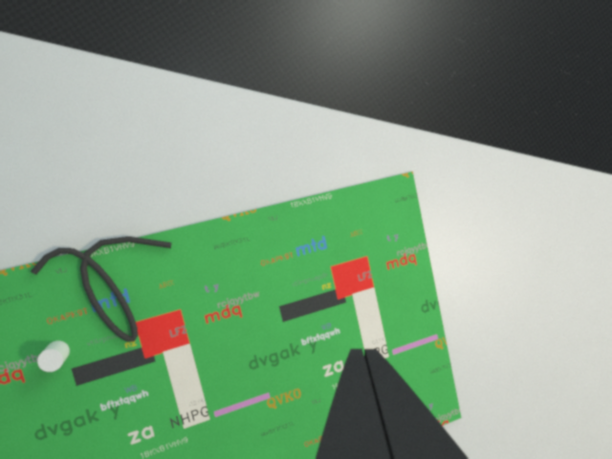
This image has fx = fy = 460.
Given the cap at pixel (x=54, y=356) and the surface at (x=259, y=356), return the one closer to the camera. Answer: the cap at pixel (x=54, y=356)
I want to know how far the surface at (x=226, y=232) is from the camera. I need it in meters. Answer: 0.432 m
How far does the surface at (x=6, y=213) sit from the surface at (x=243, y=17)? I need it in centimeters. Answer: 78.9 cm
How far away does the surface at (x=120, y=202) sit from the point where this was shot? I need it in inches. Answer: 16.1 in
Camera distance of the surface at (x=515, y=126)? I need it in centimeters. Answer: 122.7 cm
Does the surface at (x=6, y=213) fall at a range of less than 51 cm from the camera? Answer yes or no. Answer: yes
